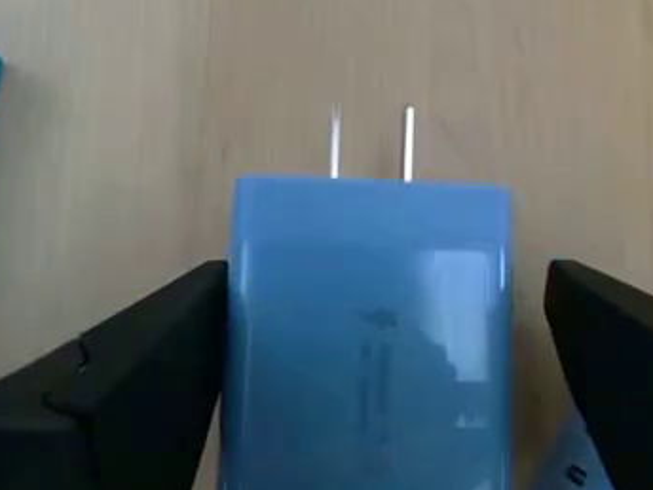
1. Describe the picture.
A glossy blue plug adapter with two metal prongs sits between two black gripper fingers over a light wood-grain surface.
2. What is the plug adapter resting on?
It is on a light wood-grain surface.
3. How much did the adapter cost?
I can't tell the adapter's price from the photo.
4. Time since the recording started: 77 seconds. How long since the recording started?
It has been 77 seconds since the recording started.
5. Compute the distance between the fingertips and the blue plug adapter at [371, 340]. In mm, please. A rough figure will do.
18 millimetres
